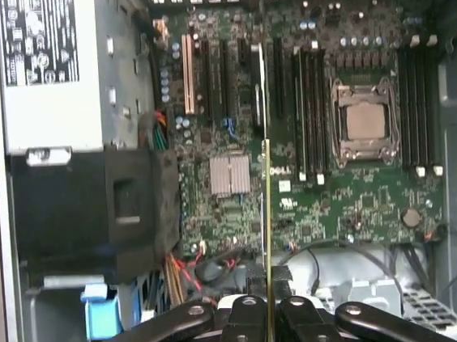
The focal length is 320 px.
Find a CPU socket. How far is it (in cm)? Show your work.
Position in the image: (365, 128)
Edges: (364, 85), (366, 159)
Size in the image = √((366 - 364)² + (159 - 85)²) = 74 px
Physical size ≈ 8.4 cm
Depth = focal length × physical size / size in the image = 320 × 8.4 / 74 = 36.3 cm
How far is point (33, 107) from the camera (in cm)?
21.9
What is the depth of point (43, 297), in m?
0.25
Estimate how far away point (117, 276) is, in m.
0.23
